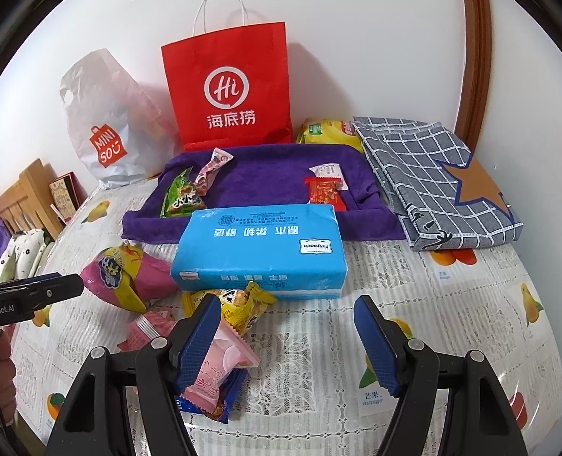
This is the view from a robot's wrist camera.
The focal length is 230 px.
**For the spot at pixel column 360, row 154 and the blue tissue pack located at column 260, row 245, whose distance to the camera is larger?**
That would be the spot at pixel column 360, row 154.

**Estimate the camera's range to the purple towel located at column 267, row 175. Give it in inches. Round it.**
15 inches from the camera.

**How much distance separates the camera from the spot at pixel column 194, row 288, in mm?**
It's about 197 millimetres away.

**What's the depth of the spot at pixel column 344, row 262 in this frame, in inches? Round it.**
The camera is 7 inches from the spot at pixel column 344, row 262.

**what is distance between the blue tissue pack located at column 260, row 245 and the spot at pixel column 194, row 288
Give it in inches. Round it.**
I'd say 3 inches.

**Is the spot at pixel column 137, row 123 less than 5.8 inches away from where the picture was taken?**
No

